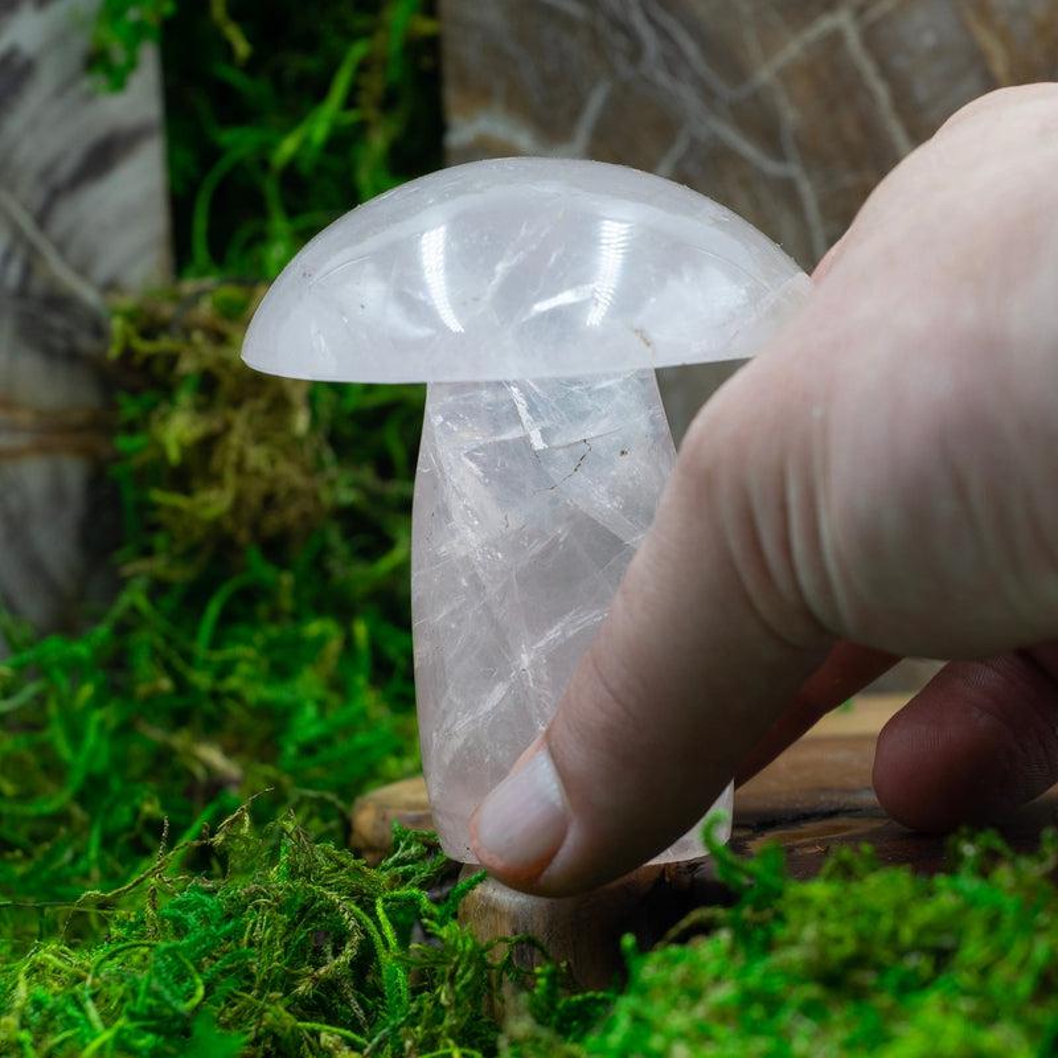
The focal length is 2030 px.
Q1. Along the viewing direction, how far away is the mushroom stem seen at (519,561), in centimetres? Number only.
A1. 27.5

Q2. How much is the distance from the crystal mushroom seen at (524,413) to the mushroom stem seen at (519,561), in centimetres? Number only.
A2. 2.0

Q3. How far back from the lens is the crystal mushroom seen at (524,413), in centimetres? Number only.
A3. 27.2

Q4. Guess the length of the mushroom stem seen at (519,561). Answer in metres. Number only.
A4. 0.066

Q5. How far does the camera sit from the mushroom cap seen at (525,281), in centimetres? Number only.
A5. 25.0

